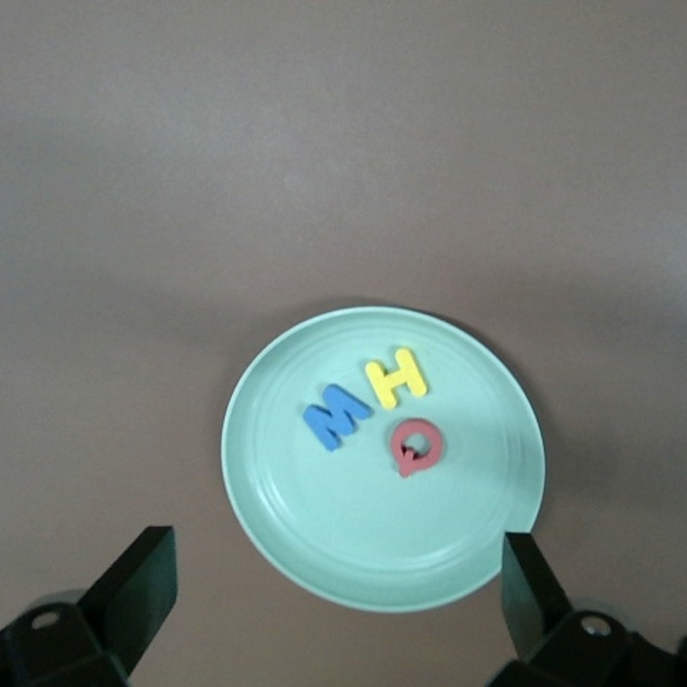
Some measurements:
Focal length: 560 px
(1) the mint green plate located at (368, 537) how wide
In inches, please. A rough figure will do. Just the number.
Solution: 8
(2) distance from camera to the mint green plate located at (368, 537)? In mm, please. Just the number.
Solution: 372
